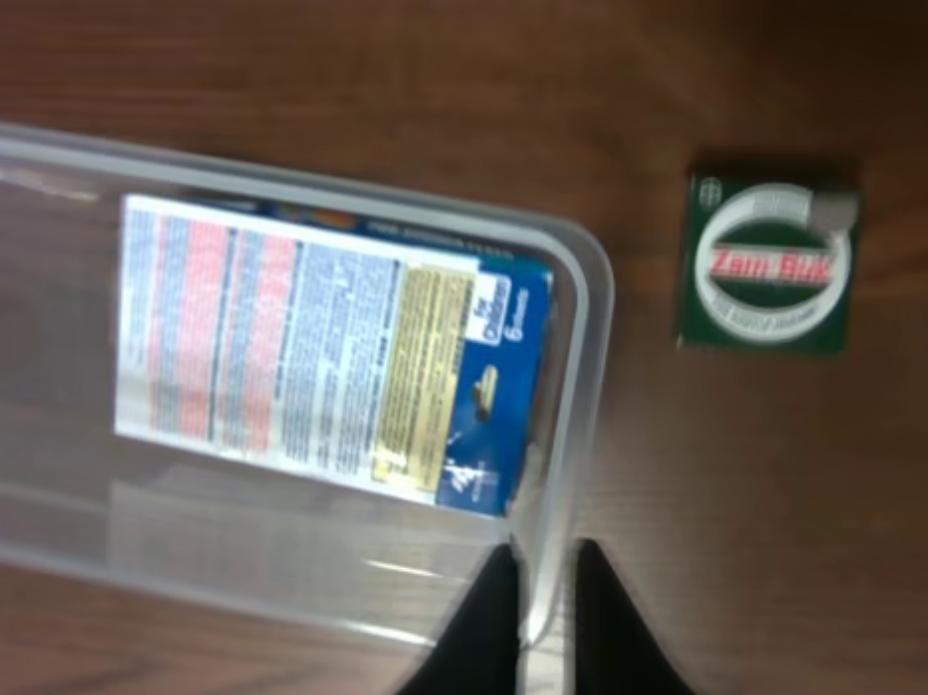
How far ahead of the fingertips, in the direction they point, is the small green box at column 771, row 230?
165 mm
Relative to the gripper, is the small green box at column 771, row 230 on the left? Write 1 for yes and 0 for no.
0
